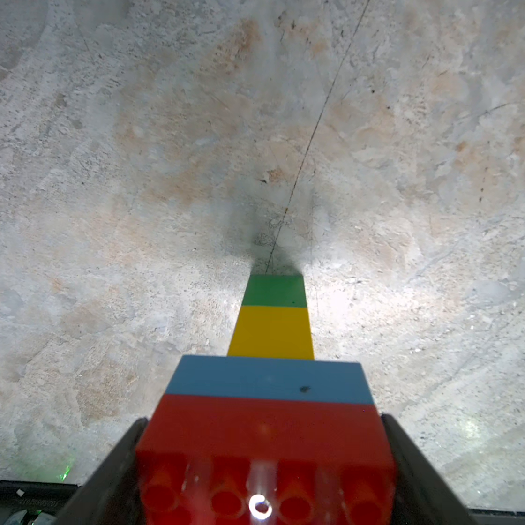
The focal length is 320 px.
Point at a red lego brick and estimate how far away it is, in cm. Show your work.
Location: (221, 451)
Edges: (138, 459), (393, 459)
Size in the image = 393 − 138 = 255 px
True size ≈ 6.2 cm
Depth = focal length × true size ÷ size in the image = 320 × 6.2 ÷ 255 = 7.8 cm
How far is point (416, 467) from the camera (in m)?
0.072
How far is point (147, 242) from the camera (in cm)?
18.6
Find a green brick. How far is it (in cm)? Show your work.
Location: (271, 289)
Edges: (246, 289), (305, 291)
Size in the image = √((305 − 246)² + (291 − 289)²) = 59 px
True size ≈ 3.1 cm
Depth = focal length × true size ÷ size in the image = 320 × 3.1 ÷ 59 = 16.8 cm
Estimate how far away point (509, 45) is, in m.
0.142
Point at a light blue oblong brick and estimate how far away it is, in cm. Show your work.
Location: (227, 377)
Edges: (174, 373), (367, 383)
Size in the image = √((367 − 174)² + (383 − 373)²) = 193 px
True size ≈ 6.2 cm
Depth = focal length × true size ÷ size in the image = 320 × 6.2 ÷ 193 = 10.3 cm
